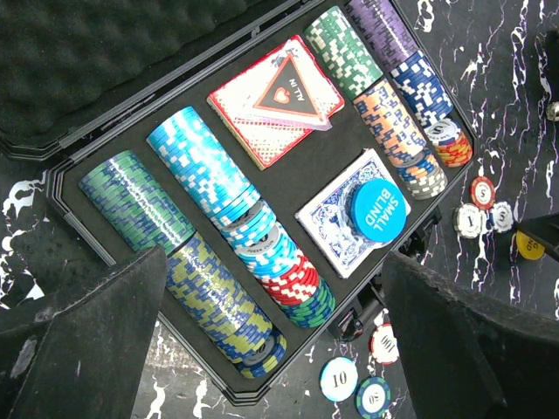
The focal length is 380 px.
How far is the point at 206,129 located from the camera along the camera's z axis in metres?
0.25

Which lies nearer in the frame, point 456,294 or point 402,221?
point 456,294

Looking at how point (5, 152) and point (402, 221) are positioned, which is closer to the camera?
point (5, 152)

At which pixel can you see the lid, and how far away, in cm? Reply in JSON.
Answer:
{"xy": [44, 52], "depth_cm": 21.5}

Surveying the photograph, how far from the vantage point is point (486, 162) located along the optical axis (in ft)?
1.49

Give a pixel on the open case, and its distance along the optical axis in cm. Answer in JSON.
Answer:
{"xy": [323, 161], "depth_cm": 30.0}

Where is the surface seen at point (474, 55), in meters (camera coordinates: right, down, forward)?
(0.238, -0.187, 0.459)

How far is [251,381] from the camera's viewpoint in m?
0.27

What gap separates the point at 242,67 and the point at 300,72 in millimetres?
43

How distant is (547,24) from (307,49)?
44.0cm

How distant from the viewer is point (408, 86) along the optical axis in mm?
333

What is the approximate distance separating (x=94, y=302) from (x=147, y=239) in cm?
14.6

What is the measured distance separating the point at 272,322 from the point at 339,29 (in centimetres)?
23.2

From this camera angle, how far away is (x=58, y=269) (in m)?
0.27

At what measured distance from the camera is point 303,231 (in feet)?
0.95

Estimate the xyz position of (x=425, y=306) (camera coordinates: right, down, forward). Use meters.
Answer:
(0.041, 0.027, 0.105)

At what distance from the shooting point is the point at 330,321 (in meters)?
0.29

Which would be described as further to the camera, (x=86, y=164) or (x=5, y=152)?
(x=86, y=164)

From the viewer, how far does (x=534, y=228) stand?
438 mm
